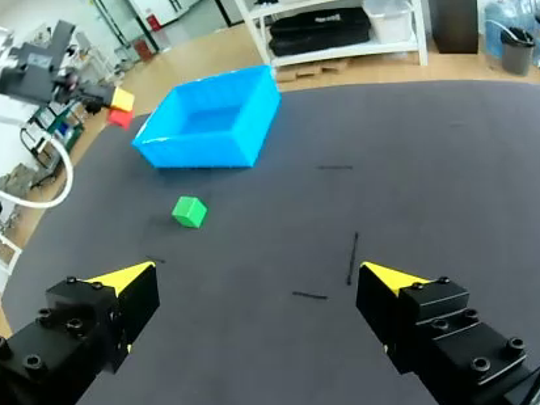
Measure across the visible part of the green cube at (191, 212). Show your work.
Physical size ≈ 4.8 cm
Edges: (174, 204), (205, 219)
Size in the image = √((205 − 174)² + (219 − 204)²) = 34 px
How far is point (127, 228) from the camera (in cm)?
42.2
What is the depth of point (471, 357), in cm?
4.0
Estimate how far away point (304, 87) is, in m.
1.79
